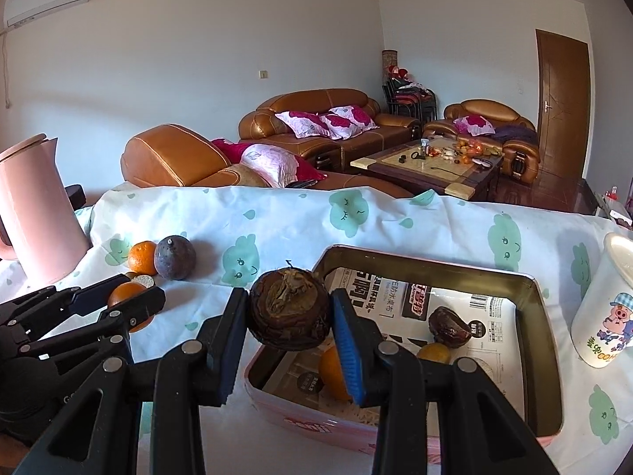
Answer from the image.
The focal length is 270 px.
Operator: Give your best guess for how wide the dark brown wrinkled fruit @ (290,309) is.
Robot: 3.3 cm
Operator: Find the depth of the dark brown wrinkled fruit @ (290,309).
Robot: 10.4 cm
